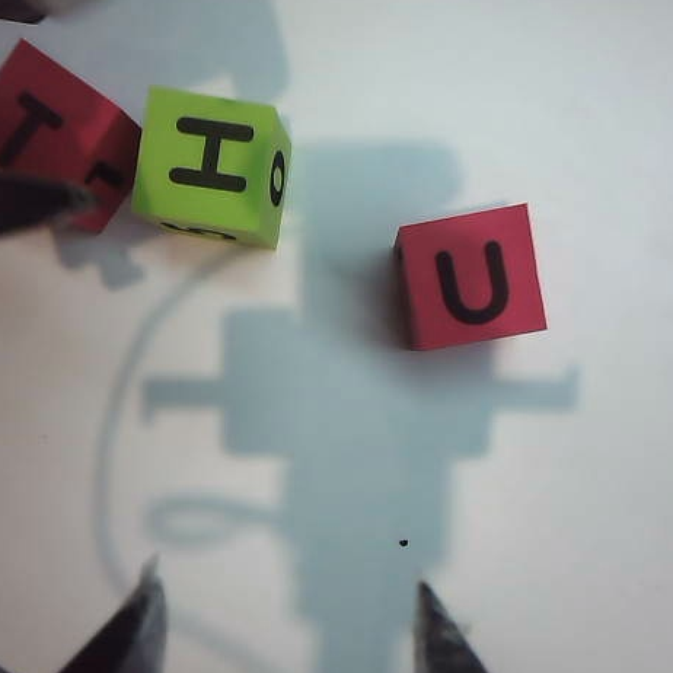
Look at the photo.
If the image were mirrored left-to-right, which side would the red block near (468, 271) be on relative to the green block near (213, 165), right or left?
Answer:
left
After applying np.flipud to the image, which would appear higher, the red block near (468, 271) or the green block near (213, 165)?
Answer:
the red block
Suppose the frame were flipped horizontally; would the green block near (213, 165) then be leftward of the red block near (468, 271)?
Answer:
no
